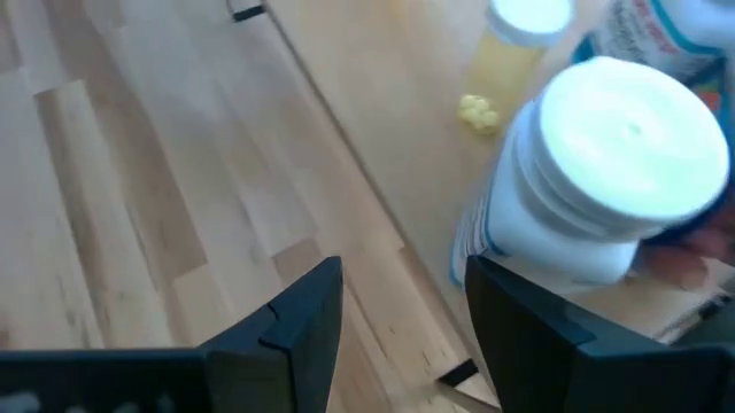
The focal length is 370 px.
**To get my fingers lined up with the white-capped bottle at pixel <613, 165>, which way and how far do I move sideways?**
right by 1.2 inches

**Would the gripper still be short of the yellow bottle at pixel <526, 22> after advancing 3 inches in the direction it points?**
no

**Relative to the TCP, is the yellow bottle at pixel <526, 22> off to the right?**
yes

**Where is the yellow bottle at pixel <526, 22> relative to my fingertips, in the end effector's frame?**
right by 1.5 inches, up by 2.7 inches, forward by 1.4 inches

